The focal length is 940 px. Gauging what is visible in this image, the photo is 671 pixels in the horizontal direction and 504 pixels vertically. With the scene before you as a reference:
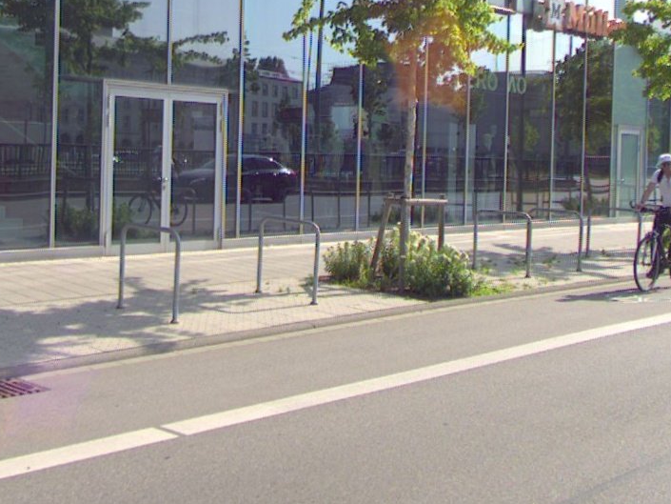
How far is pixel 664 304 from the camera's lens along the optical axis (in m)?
11.5

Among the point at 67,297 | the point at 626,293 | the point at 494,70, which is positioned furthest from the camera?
the point at 494,70

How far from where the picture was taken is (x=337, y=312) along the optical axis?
32.4ft

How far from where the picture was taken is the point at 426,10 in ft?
40.2

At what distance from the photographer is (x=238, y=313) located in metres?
9.36

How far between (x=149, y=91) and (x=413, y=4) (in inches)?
153

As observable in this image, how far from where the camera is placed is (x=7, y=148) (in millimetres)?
55074

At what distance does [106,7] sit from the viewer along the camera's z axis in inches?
682

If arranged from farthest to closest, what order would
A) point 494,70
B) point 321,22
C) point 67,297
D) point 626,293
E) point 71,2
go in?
point 494,70, point 71,2, point 626,293, point 321,22, point 67,297

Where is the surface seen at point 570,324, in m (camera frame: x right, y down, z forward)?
(2.22, 0.65, 9.82)

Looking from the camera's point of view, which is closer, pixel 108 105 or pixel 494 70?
pixel 108 105

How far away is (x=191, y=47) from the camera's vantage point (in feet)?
57.2

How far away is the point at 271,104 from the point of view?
67.9m

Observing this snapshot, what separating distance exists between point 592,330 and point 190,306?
150 inches

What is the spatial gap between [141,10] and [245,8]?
348 centimetres

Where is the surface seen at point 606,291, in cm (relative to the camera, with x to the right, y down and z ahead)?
(331, 43, 1270)

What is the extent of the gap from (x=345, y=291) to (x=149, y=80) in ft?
14.6

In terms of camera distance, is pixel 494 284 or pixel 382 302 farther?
pixel 494 284

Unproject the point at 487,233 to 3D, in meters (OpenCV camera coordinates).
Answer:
(2.89, -0.38, 19.29)

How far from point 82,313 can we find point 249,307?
5.89 feet

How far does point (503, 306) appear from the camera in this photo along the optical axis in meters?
11.0

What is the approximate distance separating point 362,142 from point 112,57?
15.9ft

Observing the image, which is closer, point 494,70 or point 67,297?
point 67,297
